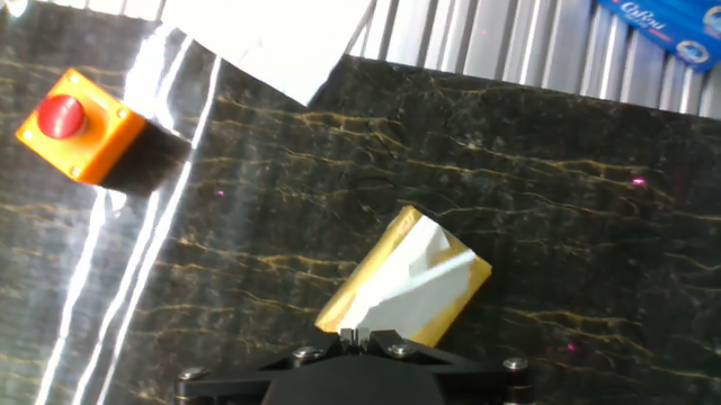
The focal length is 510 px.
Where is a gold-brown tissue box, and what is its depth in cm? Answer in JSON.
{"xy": [411, 286], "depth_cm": 40.3}
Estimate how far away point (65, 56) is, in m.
0.52
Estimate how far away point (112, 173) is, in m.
0.50
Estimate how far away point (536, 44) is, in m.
0.51
